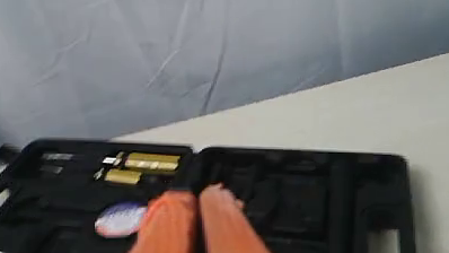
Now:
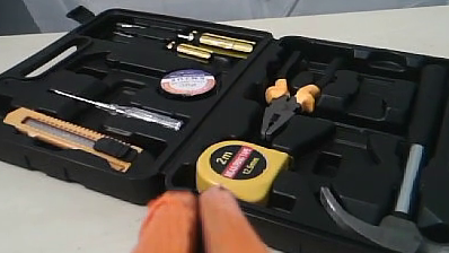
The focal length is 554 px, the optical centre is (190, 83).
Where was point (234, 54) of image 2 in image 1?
[161, 172]
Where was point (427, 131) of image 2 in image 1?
[342, 240]
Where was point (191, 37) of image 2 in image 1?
[117, 160]
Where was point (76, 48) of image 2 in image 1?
[6, 194]
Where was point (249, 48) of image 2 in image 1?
[174, 163]
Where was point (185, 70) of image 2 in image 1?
[117, 205]
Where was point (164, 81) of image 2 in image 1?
[98, 224]
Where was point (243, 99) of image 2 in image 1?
hidden
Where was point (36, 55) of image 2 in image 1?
out of view
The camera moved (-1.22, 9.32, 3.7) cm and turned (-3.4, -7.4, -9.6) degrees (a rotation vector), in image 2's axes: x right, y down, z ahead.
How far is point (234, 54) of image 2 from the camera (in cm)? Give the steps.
Same point in image 1: (161, 172)
Lens distortion: small
Corrected for the turn = (161, 172) rotated by (3.4, 7.4, 9.6) degrees = (221, 139)
Shift in y = 139 - 54 = 85 px
Pixels from centre = 139 - 83 = 56 px
Depth = (focal length * move down - pixels from centre * move ahead) / shift = (554 * 9.32 - 56 * 3.7) / 85 = (5163.28 - 207.2) / 85 = 4956.08 / 85 = 58.3 cm
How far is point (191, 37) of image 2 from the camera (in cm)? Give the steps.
Same point in image 1: (117, 160)
Lens distortion: small
Corrected for the turn = (117, 160) rotated by (3.4, 7.4, 9.6) degrees = (180, 119)
Shift in y = 119 - 37 = 82 px
Pixels from centre = 119 - 83 = 36 px
Depth = (focal length * move down - pixels from centre * move ahead) / shift = (554 * 9.32 - 36 * 3.7) / 82 = (5163.28 - 133.2) / 82 = 5030.08 / 82 = 61.3 cm
